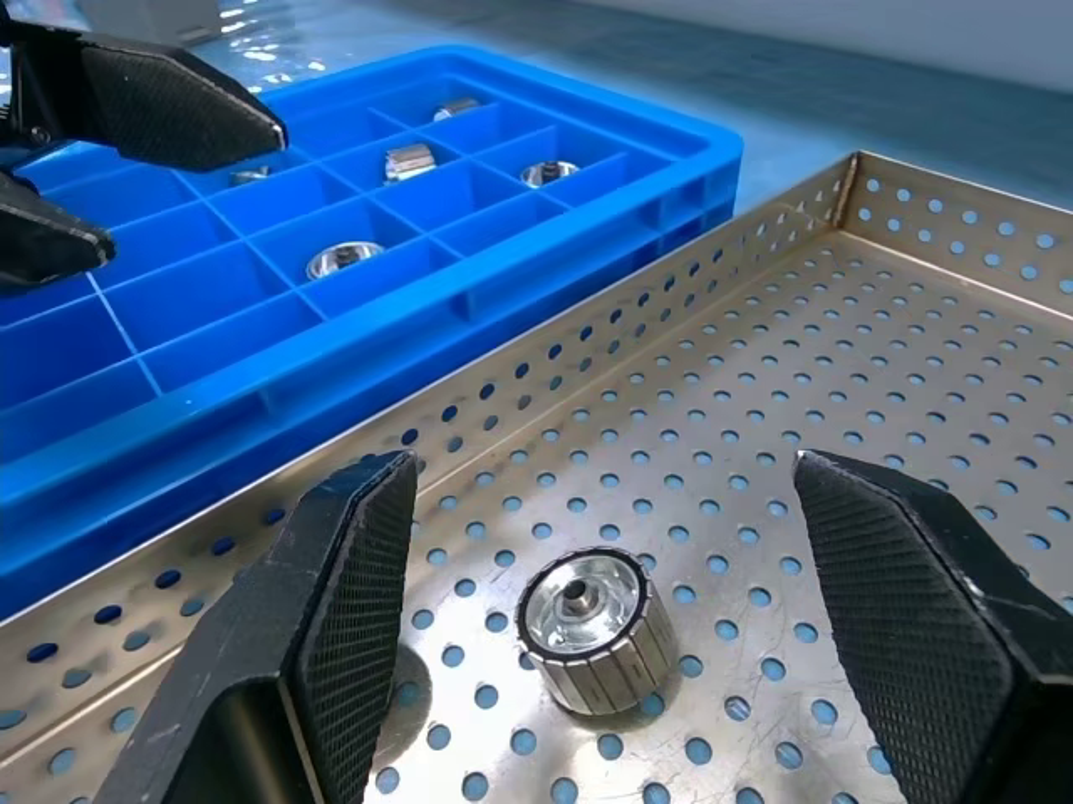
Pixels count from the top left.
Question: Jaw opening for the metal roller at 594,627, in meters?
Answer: I'd estimate 0.033 m.

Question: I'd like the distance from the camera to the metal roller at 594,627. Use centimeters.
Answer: It's roughly 15.4 cm from the lens.

